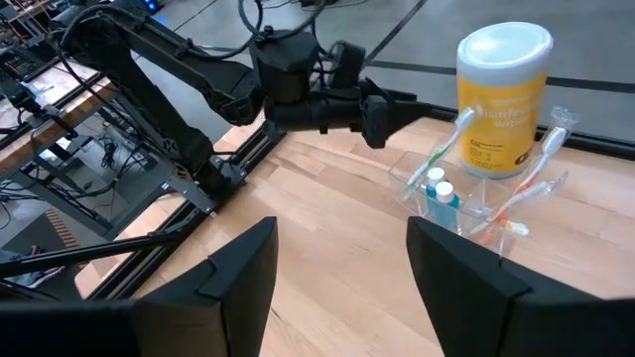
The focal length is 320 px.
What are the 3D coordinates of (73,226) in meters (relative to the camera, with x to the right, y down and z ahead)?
(-1.735, 0.364, 2.294)

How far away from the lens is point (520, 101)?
0.411 metres

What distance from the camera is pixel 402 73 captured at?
226.4cm

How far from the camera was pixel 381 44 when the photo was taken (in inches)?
102.03

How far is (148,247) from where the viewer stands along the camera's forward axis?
626 millimetres

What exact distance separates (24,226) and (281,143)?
285.4cm

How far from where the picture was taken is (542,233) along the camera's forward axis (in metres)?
0.447

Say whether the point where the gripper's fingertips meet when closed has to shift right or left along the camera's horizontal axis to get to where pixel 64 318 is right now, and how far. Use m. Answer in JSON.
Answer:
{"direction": "left", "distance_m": 0.038}

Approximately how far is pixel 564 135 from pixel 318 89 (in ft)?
0.933

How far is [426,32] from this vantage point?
8.208ft

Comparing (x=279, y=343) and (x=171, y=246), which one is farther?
(x=171, y=246)

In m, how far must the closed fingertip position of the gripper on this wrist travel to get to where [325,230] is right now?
0.473

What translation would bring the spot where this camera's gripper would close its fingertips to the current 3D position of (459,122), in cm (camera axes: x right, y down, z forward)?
(18.5, -9.1, 32.9)

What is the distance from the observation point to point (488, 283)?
0.213 ft

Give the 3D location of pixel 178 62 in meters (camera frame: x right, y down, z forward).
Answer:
(-0.178, -0.145, 0.413)

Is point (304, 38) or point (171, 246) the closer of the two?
point (304, 38)

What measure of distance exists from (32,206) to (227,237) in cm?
301.0

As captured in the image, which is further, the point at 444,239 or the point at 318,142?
the point at 318,142

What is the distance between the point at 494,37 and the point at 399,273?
0.350 metres

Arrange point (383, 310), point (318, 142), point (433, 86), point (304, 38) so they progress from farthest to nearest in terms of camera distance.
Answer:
point (433, 86) → point (318, 142) → point (383, 310) → point (304, 38)

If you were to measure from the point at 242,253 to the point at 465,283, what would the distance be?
2.05 inches

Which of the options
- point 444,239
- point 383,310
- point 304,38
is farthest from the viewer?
point 383,310

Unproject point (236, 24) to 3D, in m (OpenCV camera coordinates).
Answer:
(-0.967, -1.845, 3.912)

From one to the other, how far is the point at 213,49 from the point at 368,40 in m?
1.785

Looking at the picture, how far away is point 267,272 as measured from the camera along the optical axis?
0.088 metres

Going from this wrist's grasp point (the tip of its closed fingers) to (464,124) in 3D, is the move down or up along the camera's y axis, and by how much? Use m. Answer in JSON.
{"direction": "up", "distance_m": 0.088}

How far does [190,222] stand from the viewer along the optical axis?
678mm
